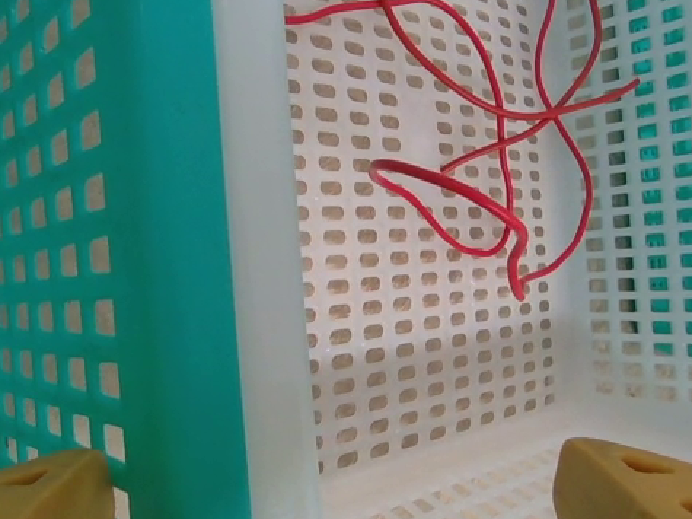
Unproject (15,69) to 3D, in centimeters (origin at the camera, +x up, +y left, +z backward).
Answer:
(4.0, 7.0, -11.7)

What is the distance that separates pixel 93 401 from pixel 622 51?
0.289 metres

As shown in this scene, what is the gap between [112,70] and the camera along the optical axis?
0.087m

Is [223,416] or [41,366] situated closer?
[223,416]

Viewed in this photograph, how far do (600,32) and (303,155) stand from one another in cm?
17.5

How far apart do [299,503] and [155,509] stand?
0.075 ft

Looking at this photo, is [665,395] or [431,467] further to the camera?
[665,395]

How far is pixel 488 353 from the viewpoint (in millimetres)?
265

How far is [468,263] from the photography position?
0.260m

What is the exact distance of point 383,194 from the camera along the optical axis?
23.3 centimetres

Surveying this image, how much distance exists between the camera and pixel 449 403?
0.250m

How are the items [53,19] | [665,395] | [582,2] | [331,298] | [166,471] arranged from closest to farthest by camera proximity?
[166,471] → [53,19] → [331,298] → [665,395] → [582,2]

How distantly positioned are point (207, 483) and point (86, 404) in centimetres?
3.2

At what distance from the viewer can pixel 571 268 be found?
29.7 cm

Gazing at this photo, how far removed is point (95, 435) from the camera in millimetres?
98

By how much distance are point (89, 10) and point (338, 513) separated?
0.180 meters

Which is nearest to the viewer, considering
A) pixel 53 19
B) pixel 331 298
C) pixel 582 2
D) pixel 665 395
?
pixel 53 19

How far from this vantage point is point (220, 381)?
8.5 centimetres

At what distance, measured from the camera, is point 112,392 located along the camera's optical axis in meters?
0.093

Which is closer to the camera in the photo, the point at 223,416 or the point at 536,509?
the point at 223,416

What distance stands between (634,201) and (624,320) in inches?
2.29

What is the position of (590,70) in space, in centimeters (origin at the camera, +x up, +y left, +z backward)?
(9.6, -12.5, -29.4)

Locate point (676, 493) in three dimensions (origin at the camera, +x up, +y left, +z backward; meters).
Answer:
(-0.030, -0.042, -0.073)
